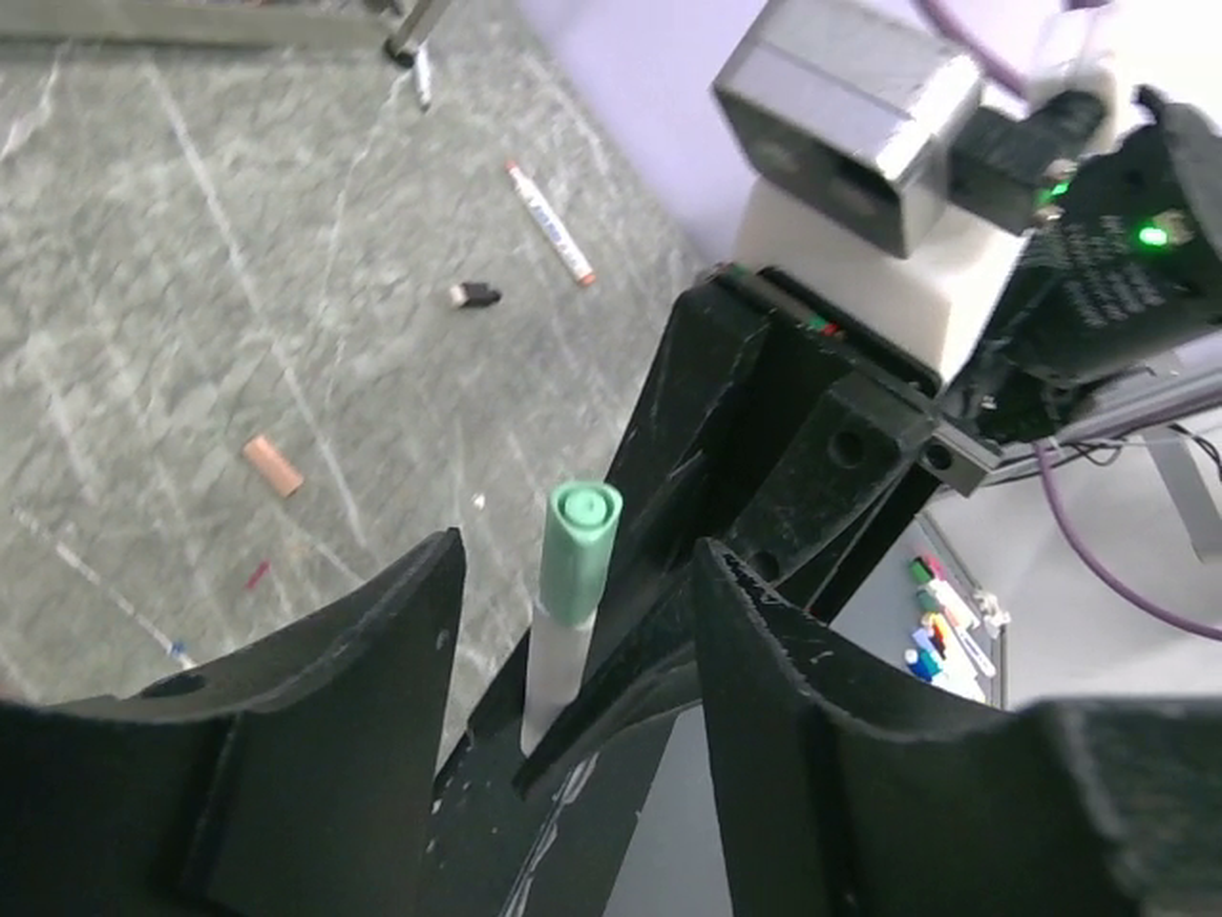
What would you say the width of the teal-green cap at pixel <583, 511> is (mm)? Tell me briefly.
The teal-green cap at pixel <583, 511>: about 12 mm.
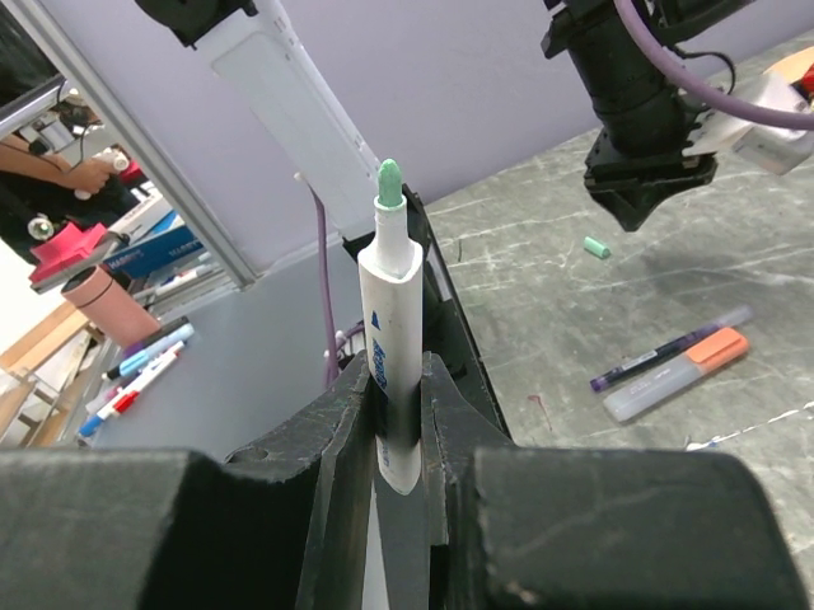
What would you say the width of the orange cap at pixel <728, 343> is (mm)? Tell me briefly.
The orange cap at pixel <728, 343>: about 22 mm.
